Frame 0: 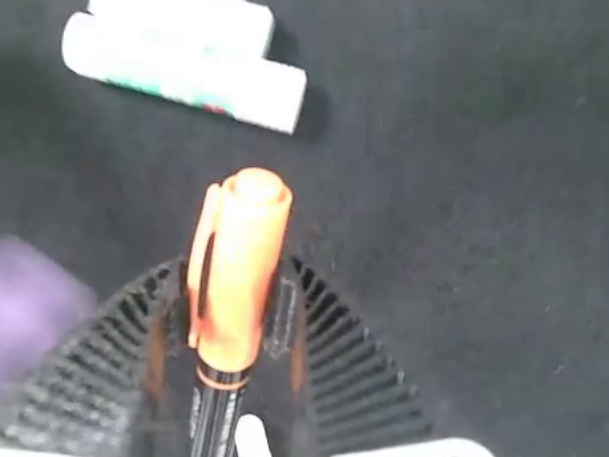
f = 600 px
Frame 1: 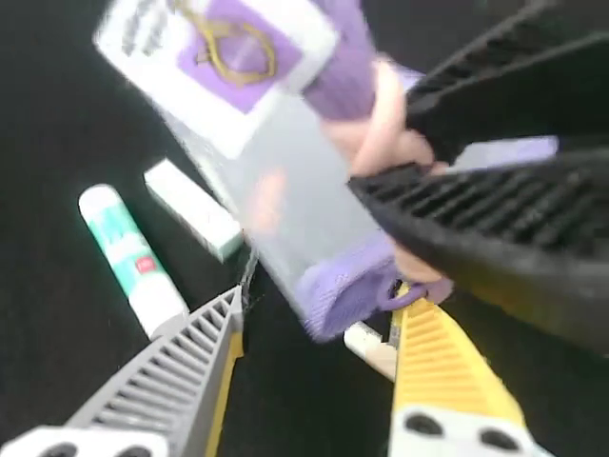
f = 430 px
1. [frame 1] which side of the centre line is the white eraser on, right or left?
left
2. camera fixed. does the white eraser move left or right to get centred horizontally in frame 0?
right
